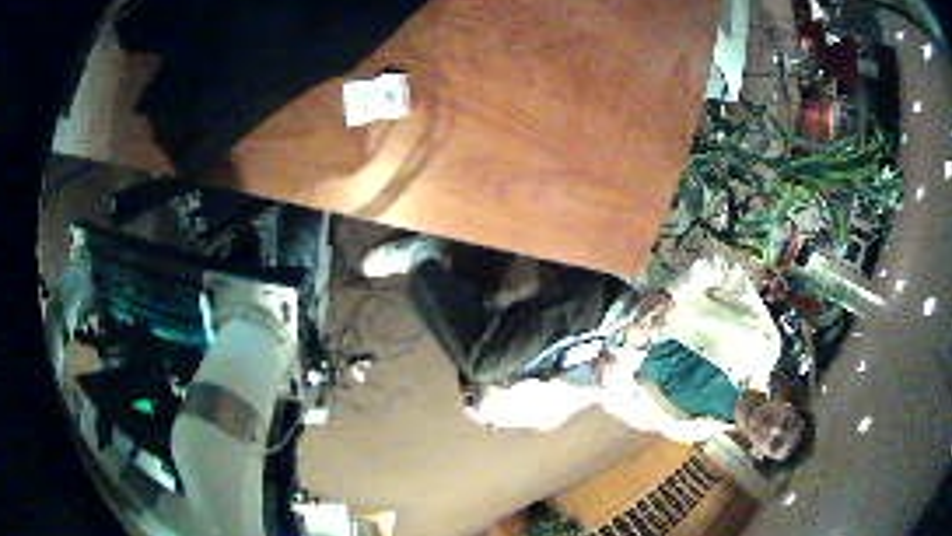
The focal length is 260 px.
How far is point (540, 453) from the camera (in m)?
2.183
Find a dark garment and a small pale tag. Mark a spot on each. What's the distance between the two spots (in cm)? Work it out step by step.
Dark garment: pixel (491, 345), depth ≈ 62.4 cm
Small pale tag: pixel (383, 99), depth ≈ 18.0 cm
Offset in the image plane ≈ 35.8 cm
Depth offset = 62.4 - 18.0 = 44.4 cm
Distance = √(offset in the image plane² + depth offset²) = √(35.8² + 44.4²) = 57.0 cm
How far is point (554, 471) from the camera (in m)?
2.590
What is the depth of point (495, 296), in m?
1.176
